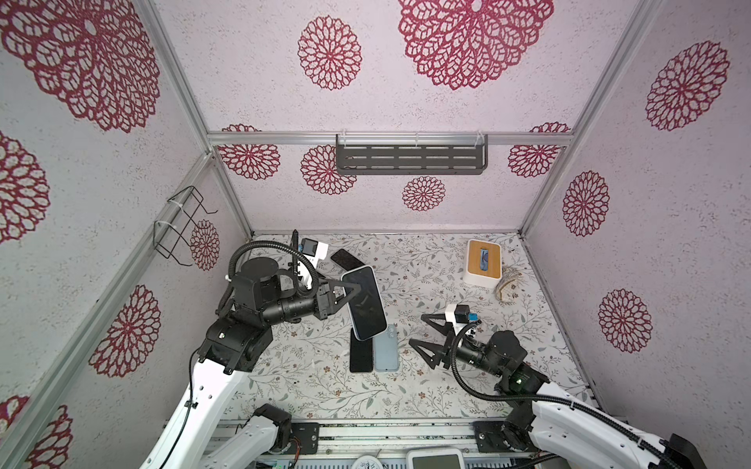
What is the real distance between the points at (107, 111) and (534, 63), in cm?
104.2
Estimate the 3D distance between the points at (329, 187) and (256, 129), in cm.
30.7
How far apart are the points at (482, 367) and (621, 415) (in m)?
0.525
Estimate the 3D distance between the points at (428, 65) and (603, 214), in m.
0.667
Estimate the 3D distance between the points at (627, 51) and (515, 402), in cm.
92.0
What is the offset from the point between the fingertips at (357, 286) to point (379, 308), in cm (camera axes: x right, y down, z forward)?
4.5, 5.0, 2.9
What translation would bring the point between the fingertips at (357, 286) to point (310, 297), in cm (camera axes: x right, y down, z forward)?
-8.1, 1.4, -6.8
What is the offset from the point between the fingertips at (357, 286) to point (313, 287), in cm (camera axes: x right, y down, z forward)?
-7.3, -0.5, -8.1
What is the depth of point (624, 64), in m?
0.772
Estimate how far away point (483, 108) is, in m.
0.893
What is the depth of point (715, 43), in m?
0.576
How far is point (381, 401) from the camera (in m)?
0.820
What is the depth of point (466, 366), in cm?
88.6
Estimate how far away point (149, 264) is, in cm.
68.4
